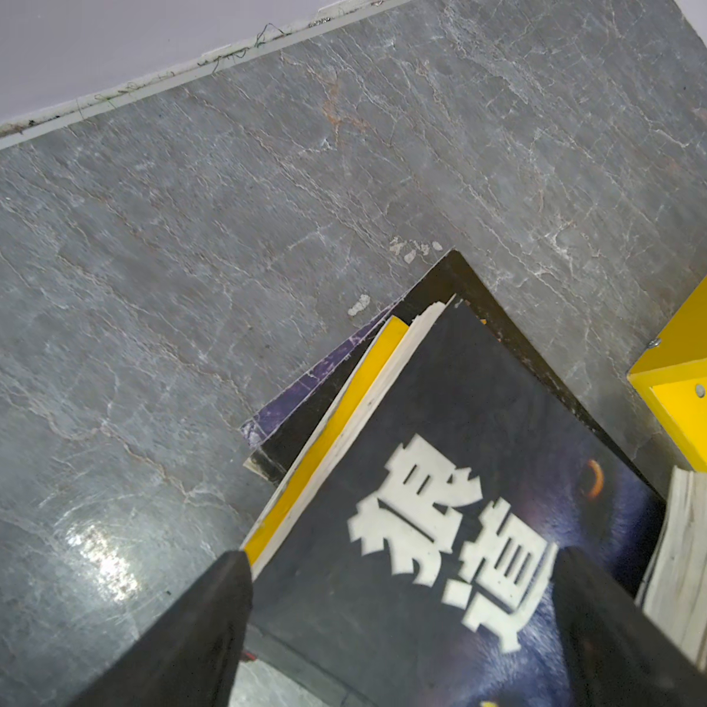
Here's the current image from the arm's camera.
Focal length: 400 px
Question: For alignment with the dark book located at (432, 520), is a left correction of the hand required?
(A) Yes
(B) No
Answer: (B)

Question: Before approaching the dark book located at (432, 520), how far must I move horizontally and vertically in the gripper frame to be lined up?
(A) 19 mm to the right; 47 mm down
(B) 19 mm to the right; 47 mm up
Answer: (A)

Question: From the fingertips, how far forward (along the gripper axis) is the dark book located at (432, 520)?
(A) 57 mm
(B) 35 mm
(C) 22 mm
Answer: (A)

